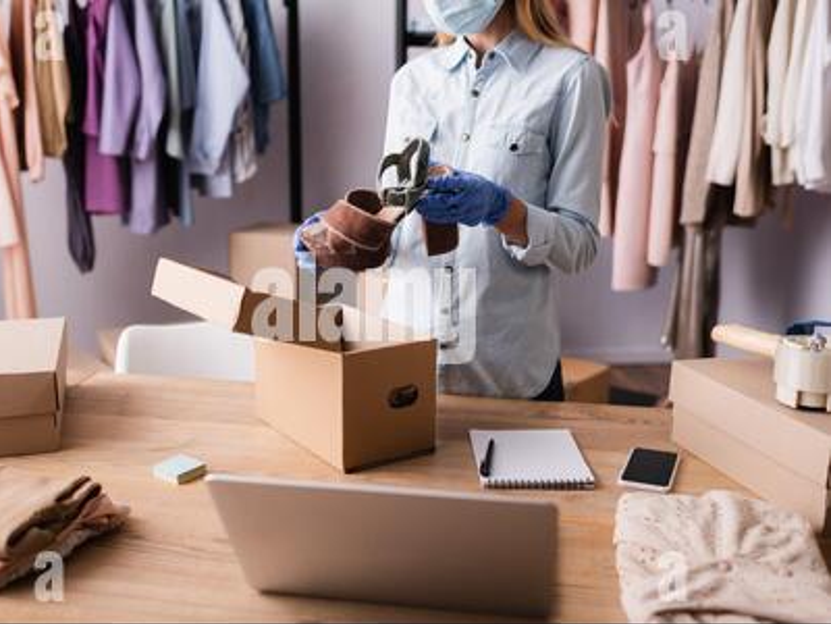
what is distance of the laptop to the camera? Judging by eye, the laptop is 1.37 meters from the camera.
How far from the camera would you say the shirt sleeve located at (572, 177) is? The distance between the lens and the shirt sleeve located at (572, 177) is 1.95 meters.
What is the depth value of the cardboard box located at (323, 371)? From where the picture was taken, the cardboard box located at (323, 371) is about 1.68 meters away.
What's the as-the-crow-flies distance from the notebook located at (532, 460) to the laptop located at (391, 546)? A straight line from the notebook located at (532, 460) to the laptop located at (391, 546) would be 0.39 meters long.
